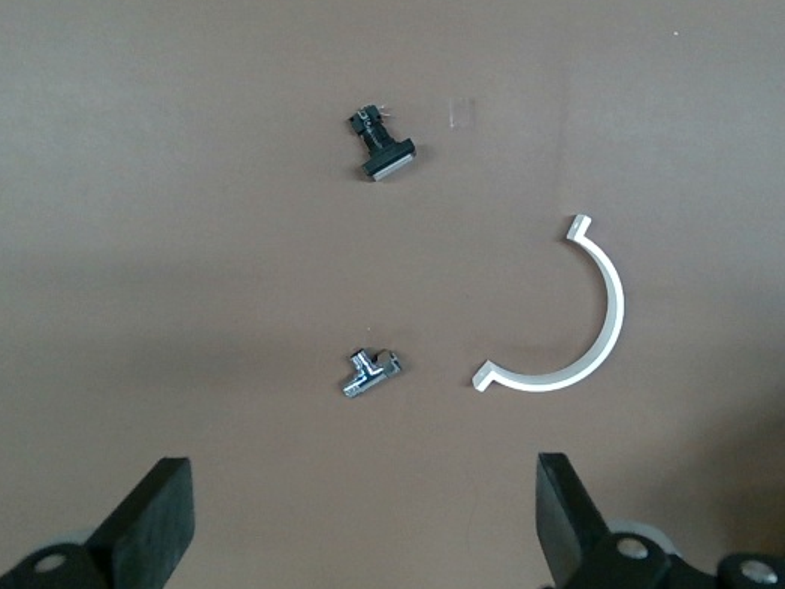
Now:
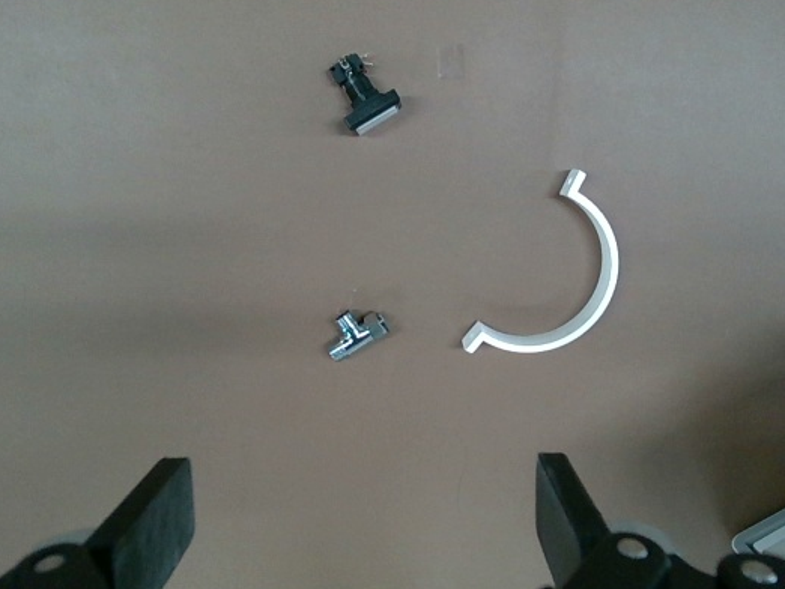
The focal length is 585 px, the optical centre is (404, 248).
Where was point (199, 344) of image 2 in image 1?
[217, 380]
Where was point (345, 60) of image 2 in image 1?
[363, 111]
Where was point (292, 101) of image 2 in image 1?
[313, 148]
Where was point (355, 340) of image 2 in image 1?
[369, 377]
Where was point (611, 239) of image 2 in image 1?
[616, 282]
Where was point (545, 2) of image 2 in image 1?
[551, 58]
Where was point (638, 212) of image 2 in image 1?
[642, 256]
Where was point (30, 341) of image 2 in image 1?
[56, 375]
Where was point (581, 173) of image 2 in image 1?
[586, 218]
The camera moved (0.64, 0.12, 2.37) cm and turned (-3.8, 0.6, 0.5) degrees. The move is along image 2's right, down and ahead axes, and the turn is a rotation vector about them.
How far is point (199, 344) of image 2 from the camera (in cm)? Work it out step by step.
Match in image 1: (217, 380)
Lens distortion: small
With the camera's turn undone = (217, 380) rotated by (3.8, -0.6, -0.5) degrees = (214, 342)
Parallax in x = 214 − 199 = 15 px
Pixels from centre = 214 − 404 = -190 px
Depth = (focal length × move right − pixels from centre × move ahead) ÷ parallax = (585 × 0.64 − (-190) × 2.37) ÷ 15 = (374.4 − (-450.3)) ÷ 15 = 824.7 ÷ 15 = 55.0 cm
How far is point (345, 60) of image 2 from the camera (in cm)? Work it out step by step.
Match in image 1: (363, 111)
Lens distortion: small
With the camera's turn undone = (363, 111) rotated by (3.8, -0.6, -0.5) degrees = (355, 70)
Parallax in x = 355 − 345 = 10 px
Pixels from centre = 355 − 404 = -49 px
Depth = (focal length × move right − pixels from centre × move ahead) ÷ parallax = (585 × 0.64 − (-49) × 2.37) ÷ 10 = (374.4 − (-116.13)) ÷ 10 = 490.53 ÷ 10 = 49.1 cm
